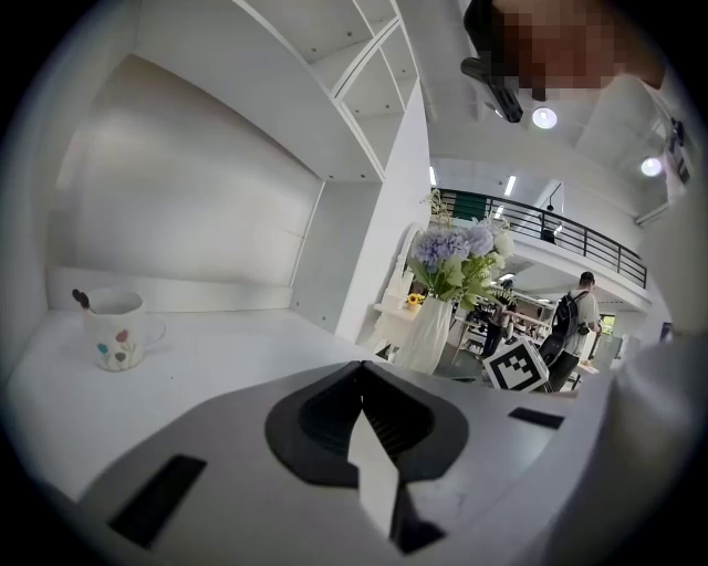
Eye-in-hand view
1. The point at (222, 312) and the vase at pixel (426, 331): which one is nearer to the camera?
vase at pixel (426, 331)
